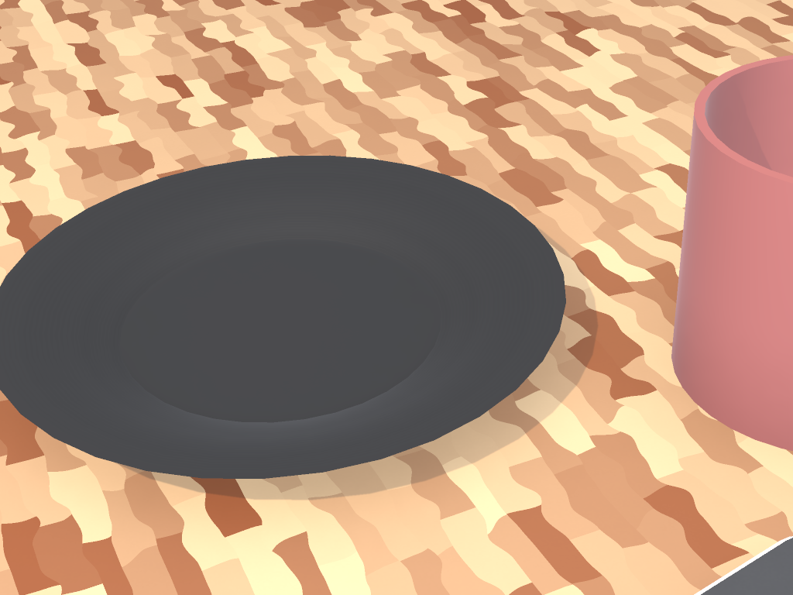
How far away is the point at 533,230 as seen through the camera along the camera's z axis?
0.46 m

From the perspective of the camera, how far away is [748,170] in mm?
350

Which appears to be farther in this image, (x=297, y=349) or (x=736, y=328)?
(x=297, y=349)

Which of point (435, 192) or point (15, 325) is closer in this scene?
point (15, 325)

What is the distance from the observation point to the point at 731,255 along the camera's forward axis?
366 millimetres

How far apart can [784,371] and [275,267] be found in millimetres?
182

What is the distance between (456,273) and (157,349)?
103mm

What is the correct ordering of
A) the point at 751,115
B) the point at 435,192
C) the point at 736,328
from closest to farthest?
the point at 736,328
the point at 751,115
the point at 435,192

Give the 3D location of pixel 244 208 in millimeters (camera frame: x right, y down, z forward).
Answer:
(-56, -33, 492)

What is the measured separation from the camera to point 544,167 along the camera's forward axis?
53.1cm

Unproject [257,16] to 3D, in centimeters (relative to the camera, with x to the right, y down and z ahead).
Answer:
(-7.0, -14.2, 67.7)

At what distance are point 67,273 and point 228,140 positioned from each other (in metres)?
0.13

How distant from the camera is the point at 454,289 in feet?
1.47

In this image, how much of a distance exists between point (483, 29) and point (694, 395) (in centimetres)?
30.0

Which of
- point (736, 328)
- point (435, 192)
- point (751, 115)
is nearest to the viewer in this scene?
point (736, 328)

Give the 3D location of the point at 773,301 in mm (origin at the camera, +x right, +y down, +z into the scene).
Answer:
(102, 1, 362)

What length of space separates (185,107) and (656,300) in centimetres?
24.5

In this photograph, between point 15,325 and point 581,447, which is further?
point 15,325

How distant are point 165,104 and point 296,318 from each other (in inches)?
7.56

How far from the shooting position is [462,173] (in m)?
0.53

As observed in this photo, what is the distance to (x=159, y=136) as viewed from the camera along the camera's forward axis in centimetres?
56.8

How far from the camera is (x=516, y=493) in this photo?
37.3 cm

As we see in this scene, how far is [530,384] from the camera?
1.358 ft
